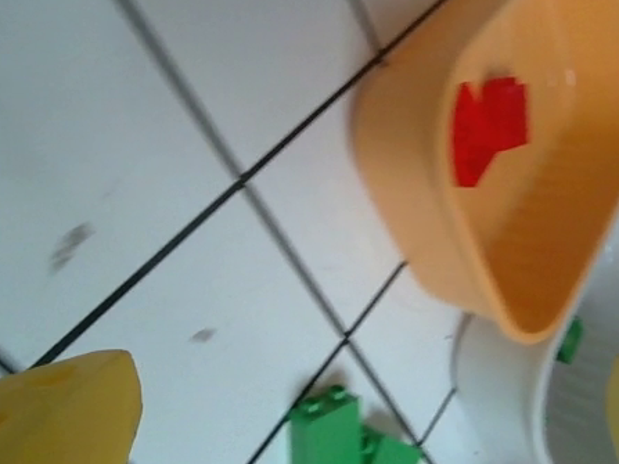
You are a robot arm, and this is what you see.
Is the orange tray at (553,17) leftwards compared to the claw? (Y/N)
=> N
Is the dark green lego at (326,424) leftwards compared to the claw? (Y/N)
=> Y
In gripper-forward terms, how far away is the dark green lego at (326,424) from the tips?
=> 3.9 inches
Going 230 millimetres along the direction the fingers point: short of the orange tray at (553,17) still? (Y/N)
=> Y
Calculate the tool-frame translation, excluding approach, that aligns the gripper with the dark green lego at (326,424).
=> 0.8 inches left and 5.3 inches down
